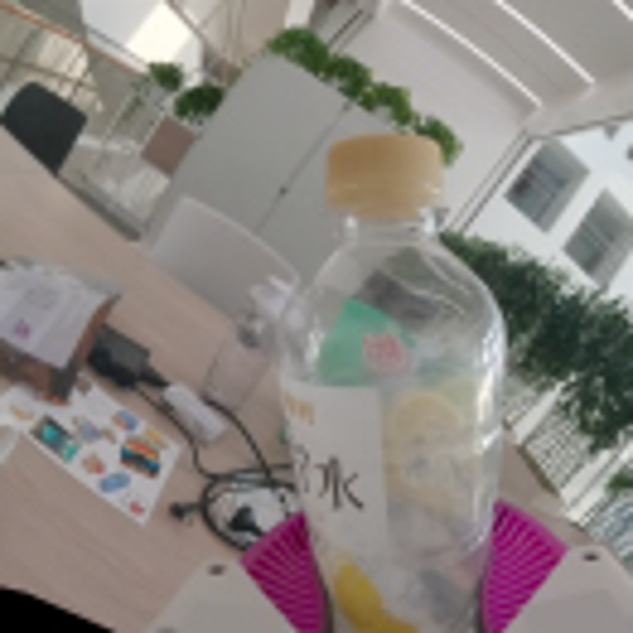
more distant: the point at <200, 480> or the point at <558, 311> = The point at <558, 311>.
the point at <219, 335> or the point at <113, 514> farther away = The point at <219, 335>.
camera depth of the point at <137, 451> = 43.4 cm.
